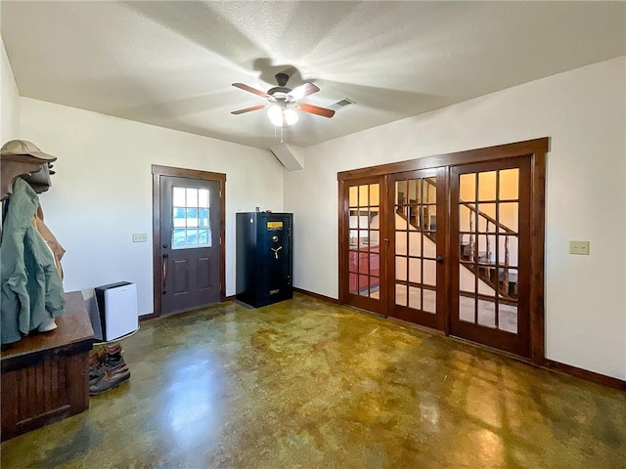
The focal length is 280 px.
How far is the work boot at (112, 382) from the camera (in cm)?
232.0
